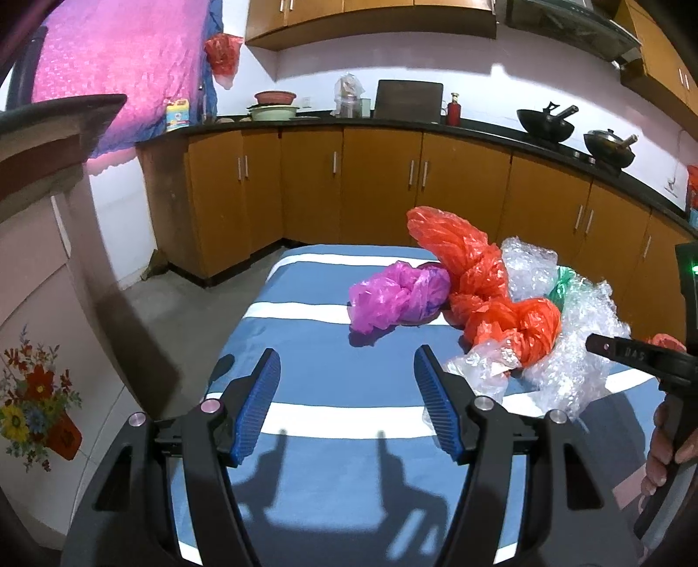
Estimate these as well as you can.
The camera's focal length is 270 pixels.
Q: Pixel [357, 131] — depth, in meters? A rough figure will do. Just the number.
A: 1.09
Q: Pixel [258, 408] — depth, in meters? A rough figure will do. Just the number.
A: 0.09
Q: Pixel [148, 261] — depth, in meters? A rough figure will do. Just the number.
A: 1.33
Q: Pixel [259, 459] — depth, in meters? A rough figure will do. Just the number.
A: 0.15
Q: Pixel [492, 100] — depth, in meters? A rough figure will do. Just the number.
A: 1.13
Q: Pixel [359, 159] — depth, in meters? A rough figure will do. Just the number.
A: 1.15
